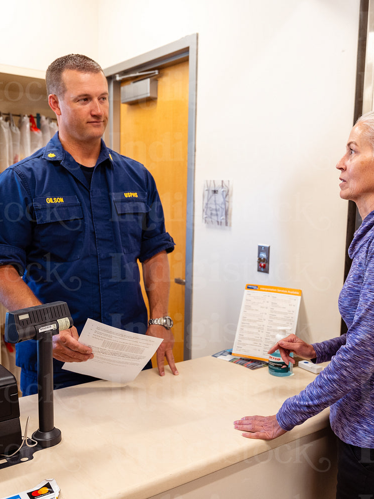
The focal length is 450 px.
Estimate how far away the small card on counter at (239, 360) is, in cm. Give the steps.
Edge pixels: (212, 355), (267, 365)
Actual size: about 21.7 cm
Apparent size = sqrt((267 - 212)^2 + (365 - 355)^2) = 56 px
Depth = focal length * actual size / apparent size = 450 * 21.7 / 56 = 174.4 cm
